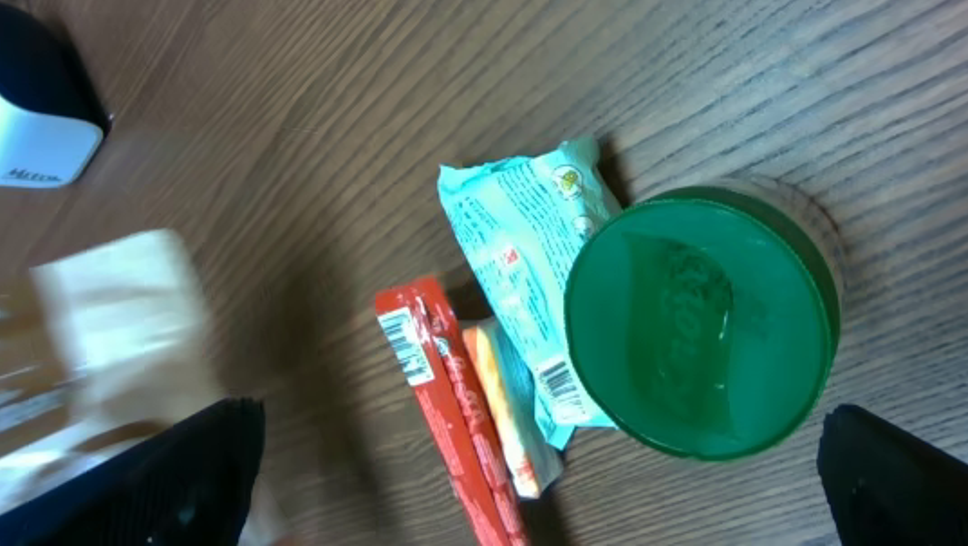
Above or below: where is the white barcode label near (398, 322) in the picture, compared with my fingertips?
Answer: above
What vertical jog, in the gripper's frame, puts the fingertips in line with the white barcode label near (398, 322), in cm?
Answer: 7.2 centimeters down
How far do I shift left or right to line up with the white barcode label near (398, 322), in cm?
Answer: 6.2 centimeters to the left
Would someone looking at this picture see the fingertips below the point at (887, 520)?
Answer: no
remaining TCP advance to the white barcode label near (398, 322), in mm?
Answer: about 135 millimeters
